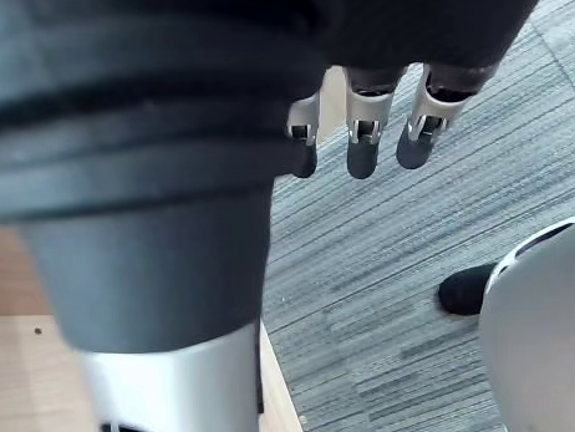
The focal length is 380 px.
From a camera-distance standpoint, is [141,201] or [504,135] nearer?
[141,201]

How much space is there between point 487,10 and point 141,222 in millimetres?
71

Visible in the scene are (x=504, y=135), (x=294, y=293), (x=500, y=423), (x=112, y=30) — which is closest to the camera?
(x=112, y=30)

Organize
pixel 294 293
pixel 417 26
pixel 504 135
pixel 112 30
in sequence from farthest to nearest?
pixel 294 293 → pixel 504 135 → pixel 417 26 → pixel 112 30

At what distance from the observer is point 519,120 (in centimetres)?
57.0

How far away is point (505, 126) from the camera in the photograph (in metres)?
0.577

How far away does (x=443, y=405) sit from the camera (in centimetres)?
53.2

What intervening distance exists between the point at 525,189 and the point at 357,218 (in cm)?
25.5

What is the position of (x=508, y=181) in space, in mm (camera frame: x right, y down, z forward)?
(332, -52, 559)

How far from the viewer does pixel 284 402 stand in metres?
0.619

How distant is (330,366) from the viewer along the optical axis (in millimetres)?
615

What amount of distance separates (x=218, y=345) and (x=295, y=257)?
24.73 inches

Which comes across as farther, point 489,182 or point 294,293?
point 294,293

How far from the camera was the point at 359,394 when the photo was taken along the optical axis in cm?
58.6

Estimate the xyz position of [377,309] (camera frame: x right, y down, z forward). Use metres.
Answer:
(0.149, 0.154, 0.603)

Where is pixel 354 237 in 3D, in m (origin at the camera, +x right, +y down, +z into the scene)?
(0.115, 0.037, 0.645)

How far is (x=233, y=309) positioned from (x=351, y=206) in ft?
2.007

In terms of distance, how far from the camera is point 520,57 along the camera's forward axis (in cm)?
58.8

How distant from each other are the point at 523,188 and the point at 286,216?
38.7cm

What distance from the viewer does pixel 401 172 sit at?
0.632 m

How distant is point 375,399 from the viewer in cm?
57.4

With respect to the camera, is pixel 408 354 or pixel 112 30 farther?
pixel 408 354

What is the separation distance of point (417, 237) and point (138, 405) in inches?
23.22
